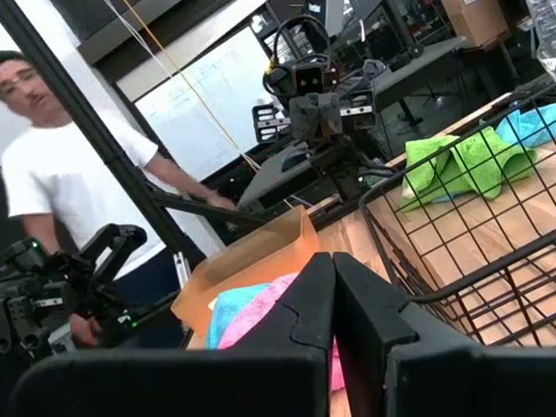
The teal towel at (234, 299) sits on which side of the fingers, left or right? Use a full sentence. To center on the teal towel at (234, 299), the arm must translate left.
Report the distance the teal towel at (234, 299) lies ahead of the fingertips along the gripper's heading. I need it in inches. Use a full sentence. The approach depth from the fingertips to the teal towel at (234, 299) is about 13.3 in.
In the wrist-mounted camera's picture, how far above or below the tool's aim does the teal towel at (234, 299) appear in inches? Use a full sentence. Relative to where the jaws point in the wrist view, the teal towel at (234, 299) is 9.5 in down.
